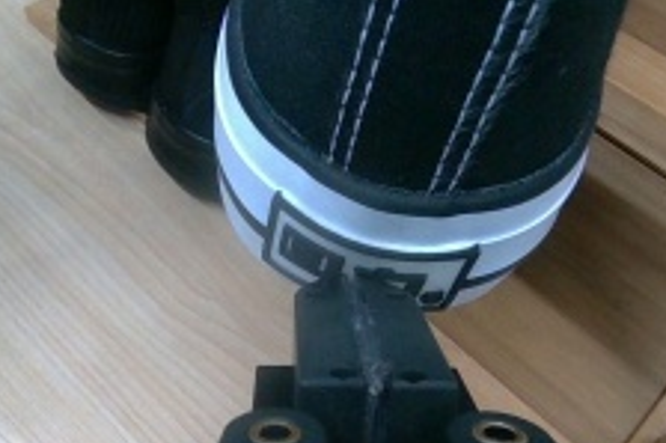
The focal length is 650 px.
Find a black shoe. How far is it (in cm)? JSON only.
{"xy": [408, 60], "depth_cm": 11.8}
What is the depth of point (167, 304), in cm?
33.8
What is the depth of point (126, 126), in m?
0.396
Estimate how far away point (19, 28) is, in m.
0.433
